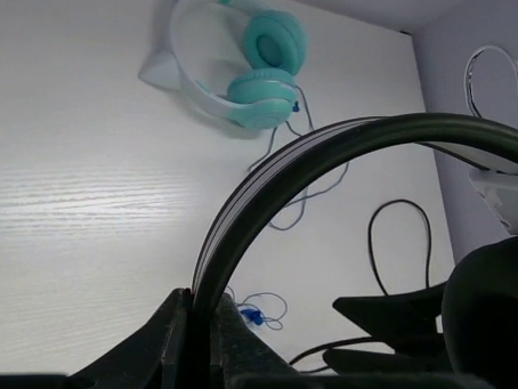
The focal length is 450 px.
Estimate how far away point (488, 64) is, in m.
0.757
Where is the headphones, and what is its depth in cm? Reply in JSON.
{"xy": [259, 100], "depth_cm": 52.8}
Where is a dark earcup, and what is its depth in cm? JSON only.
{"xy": [510, 307], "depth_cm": 15.8}
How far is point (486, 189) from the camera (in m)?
0.144
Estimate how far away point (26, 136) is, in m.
0.433
